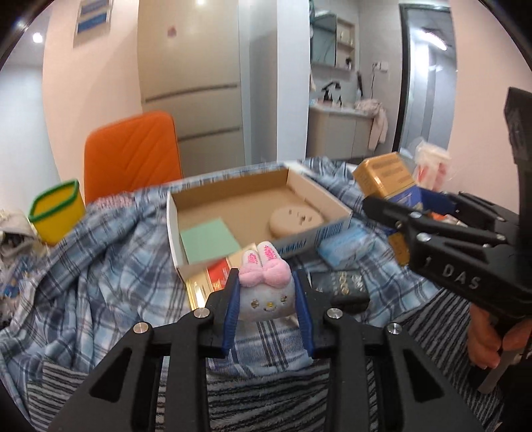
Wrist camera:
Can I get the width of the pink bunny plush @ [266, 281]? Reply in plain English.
The pink bunny plush @ [266, 281]: about 3.0 cm.
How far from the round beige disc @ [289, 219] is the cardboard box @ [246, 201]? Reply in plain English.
10.5 cm
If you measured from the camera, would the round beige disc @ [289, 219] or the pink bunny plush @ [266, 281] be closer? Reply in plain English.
Should be the pink bunny plush.
